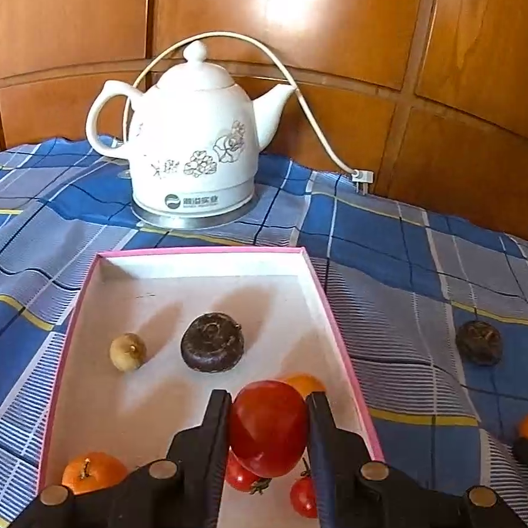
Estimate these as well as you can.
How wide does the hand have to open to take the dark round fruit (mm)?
approximately 43 mm
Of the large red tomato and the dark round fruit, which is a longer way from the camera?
the dark round fruit
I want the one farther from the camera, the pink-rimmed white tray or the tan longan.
the pink-rimmed white tray
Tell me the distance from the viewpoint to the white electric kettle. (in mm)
approximately 329 mm
